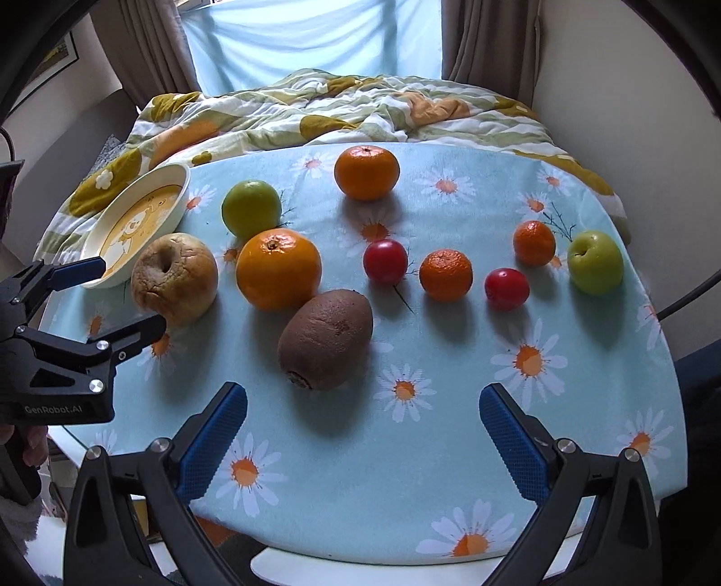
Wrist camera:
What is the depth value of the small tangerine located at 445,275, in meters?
~0.166 m
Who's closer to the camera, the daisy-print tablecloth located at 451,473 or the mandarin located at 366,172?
the daisy-print tablecloth
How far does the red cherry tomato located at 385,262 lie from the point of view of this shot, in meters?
~0.180 m
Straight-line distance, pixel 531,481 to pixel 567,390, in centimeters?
~12.7 cm
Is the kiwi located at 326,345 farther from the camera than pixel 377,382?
no
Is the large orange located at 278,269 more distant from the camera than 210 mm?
no
